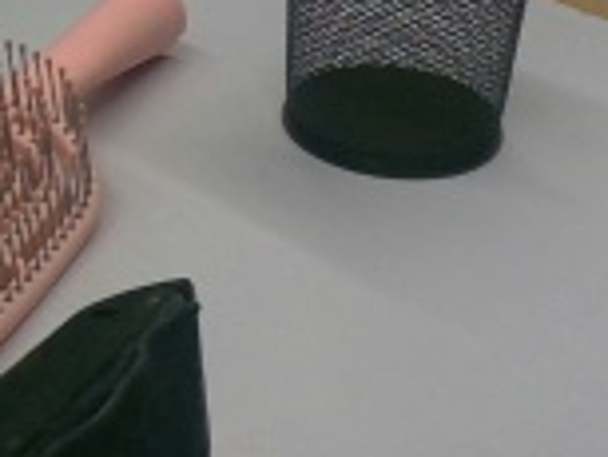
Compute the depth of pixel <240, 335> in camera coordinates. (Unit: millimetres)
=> 230 mm
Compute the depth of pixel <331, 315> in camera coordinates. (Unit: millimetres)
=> 238 mm
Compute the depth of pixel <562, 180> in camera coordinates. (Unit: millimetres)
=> 305 mm
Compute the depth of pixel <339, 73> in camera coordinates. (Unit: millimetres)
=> 292 mm
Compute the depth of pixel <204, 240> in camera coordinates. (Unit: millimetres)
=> 266 mm
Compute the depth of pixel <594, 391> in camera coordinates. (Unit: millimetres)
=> 213 mm
